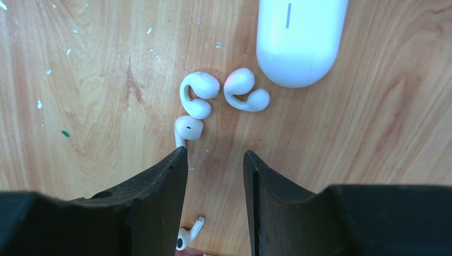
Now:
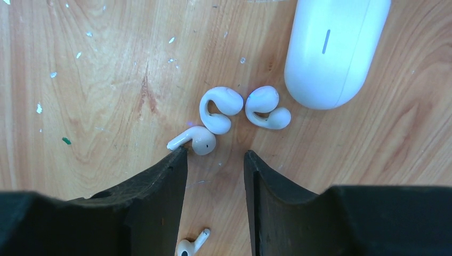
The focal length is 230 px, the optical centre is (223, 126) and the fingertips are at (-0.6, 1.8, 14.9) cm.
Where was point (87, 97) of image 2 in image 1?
[79, 91]
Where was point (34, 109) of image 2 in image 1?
[36, 105]
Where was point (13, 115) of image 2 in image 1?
[18, 111]
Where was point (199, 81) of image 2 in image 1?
[179, 69]
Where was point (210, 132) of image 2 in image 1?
[194, 118]
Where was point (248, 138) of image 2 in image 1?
[231, 123]
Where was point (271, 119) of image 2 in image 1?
[249, 101]
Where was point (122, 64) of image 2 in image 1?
[107, 57]
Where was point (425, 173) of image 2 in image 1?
[423, 153]
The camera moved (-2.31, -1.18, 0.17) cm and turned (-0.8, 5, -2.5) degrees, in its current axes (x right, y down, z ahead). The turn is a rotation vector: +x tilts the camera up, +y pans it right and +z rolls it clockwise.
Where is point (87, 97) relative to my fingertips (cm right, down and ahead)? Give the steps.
Match in image 1: (79, 91)
Lens distortion: small
Without the rotation = (79, 91) rotated by (0.8, -5, 2.5) degrees = (51, 78)
Parallax in x = 51 - 87 = -36 px
Pixels from centre = 51 - 223 = -172 px
Depth = (focal length × move right - pixels from centre × move ahead) / parallax = (230 × (-2.31) - (-172) × 0.17) / (-36) = (-531.3 - (-29.24)) / (-36) = -502.06 / (-36) = 13.9 cm
Right of the camera ≈ -8.4 cm
Down from the camera ≈ -1.8 cm
From the fingertips = (right, down, depth) - fingertips = (-8.4, -1.8, 13.9) - (-0.6, 1.8, 14.9) = (-7.8, -3.6, -1.0) cm
Between the fingers? no
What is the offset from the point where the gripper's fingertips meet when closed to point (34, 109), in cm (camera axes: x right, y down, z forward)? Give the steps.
Match in image 1: (36, 105)
Lens distortion: small
Without the rotation = (36, 105) rotated by (0.8, -5, 2.5) degrees = (1, 91)
Parallax in x = 1 - 34 = -33 px
Pixels from centre = 1 - 223 = -222 px
Depth = (focal length × move right - pixels from centre × move ahead) / parallax = (230 × (-2.31) - (-222) × 0.17) / (-33) = (-531.3 - (-37.74)) / (-33) = -493.56 / (-33) = 15.0 cm
Right of the camera ≈ -12.5 cm
Down from the camera ≈ -1.1 cm
From the fingertips = (right, down, depth) - fingertips = (-12.5, -1.1, 15.0) - (-0.6, 1.8, 14.9) = (-11.9, -2.9, 0.1) cm
Between the fingers? no
